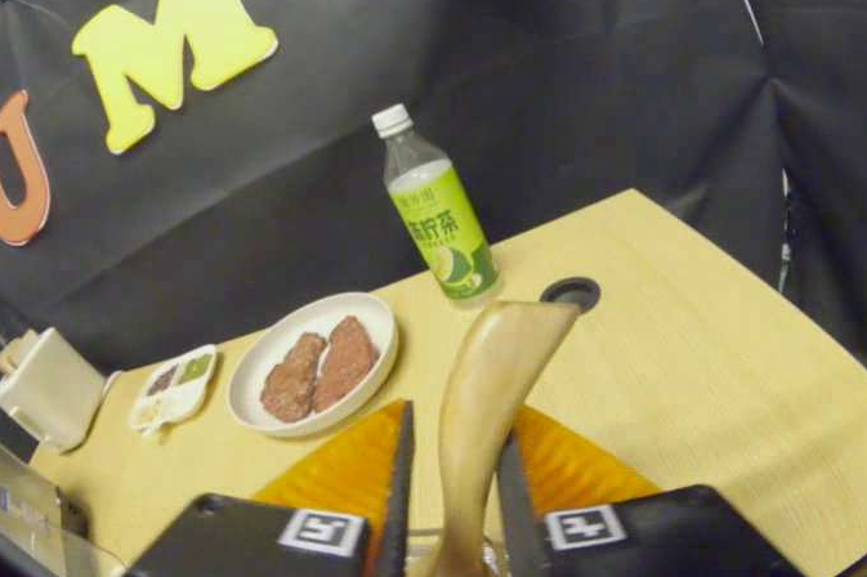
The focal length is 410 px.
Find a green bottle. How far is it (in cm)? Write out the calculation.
Pixel: (437, 209)
Edges: (400, 220), (463, 189)
Span in the image = sqrt((463 - 400)**2 + (220 - 189)**2) = 70 px
True span ~ 6.5 cm
Distance = focal length * true span / span in the image = 410 * 6.5 / 70 = 38.1 cm
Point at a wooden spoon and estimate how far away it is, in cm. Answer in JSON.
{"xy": [482, 435], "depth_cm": 10.0}
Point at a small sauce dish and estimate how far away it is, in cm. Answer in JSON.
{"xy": [173, 388], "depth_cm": 45.3}
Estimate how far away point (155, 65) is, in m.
0.48
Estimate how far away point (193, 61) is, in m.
0.49
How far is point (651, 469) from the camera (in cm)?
18.4
